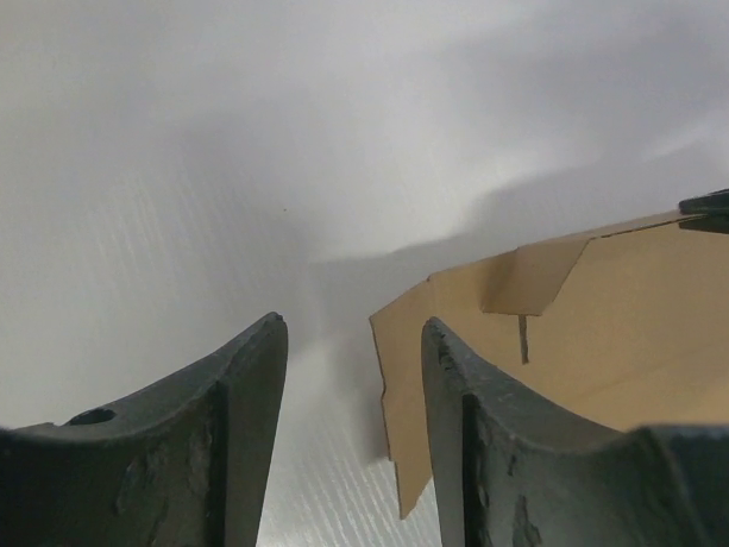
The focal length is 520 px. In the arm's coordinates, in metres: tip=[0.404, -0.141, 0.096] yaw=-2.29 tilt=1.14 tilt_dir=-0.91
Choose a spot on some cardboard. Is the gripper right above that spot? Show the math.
Cardboard: at (621, 314)
Where the gripper would land: (288, 342)
Error right in the picture ~ 0.189 m
Error up in the picture ~ 0.021 m
Picture right, in the arm's axes = (cos(yaw), sin(yaw)) = (cos(-2.29), sin(-2.29)) = (-0.659, -0.752)
Picture up, in the arm's axes = (-sin(yaw), cos(yaw)) = (0.752, -0.659)
Move = error right * picture right + error up * picture up = 0.189 * (-0.659, -0.752) + 0.021 * (0.752, -0.659) = (-0.109, -0.156) m
New position = tip + move = (0.404, -0.141) + (-0.109, -0.156) = (0.295, -0.297) m
Distance to move = sqrt((-0.109)**2 + (-0.156)**2) = 0.190 m
Lined up (within 0.02 m)? 0.190 >= 0.02, so no
